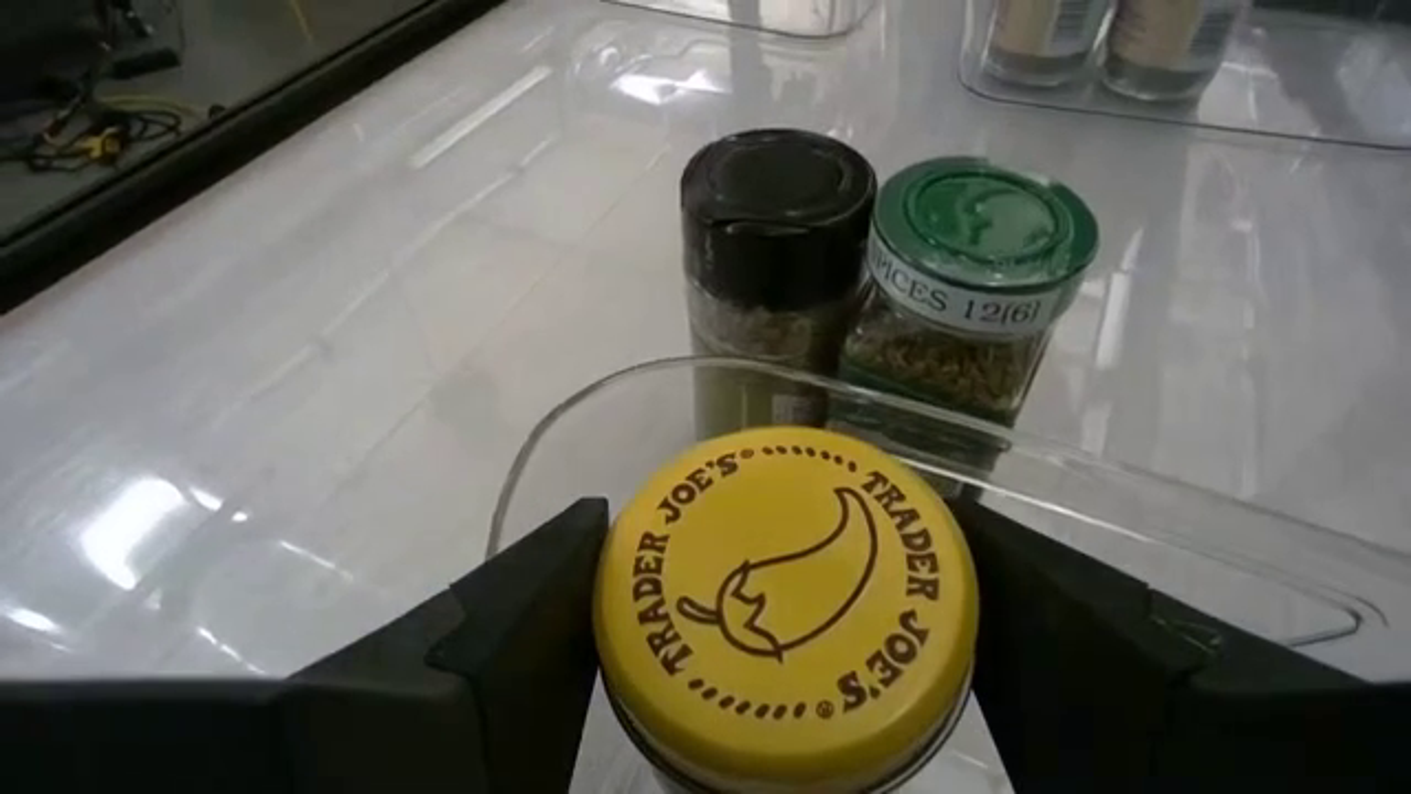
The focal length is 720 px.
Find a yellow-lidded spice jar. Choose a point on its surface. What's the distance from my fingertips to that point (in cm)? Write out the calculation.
Where the fingertips would meet: pixel (778, 530), depth ~ 11.0 cm
Yellow-lidded spice jar: pixel (785, 589), depth ~ 8.4 cm
Ahead = object depth - fingertip depth = 8.4 - 11.0 = -2.6 cm
Right of the fingertips ~ -0.1 cm
Down from the fingertips ~ 0.3 cm
Distance = sqrt(ahead**2 + right**2 + down**2) = sqrt((-2.6)**2 + (-0.1)**2 + 0.3**2) = 2.6 cm
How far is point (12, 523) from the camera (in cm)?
22.7
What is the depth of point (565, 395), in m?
0.255
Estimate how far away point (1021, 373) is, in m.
0.148
